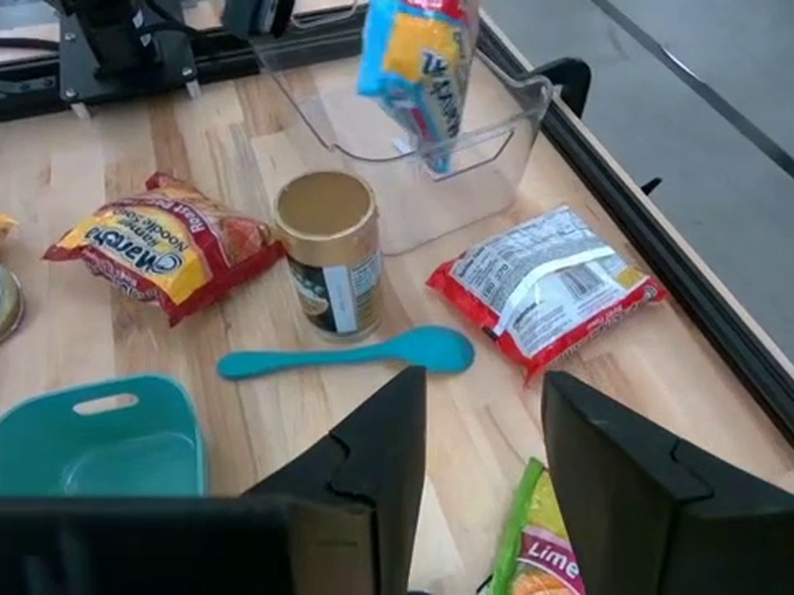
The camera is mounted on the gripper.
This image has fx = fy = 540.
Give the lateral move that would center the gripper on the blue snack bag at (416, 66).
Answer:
Left: 0.9 inches.
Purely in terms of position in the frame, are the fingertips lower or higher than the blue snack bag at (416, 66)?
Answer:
Lower.
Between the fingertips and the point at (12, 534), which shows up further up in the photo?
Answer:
The fingertips.
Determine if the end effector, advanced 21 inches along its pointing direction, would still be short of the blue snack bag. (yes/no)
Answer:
No.
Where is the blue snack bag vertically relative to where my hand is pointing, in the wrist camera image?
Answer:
Up: 2.8 inches.
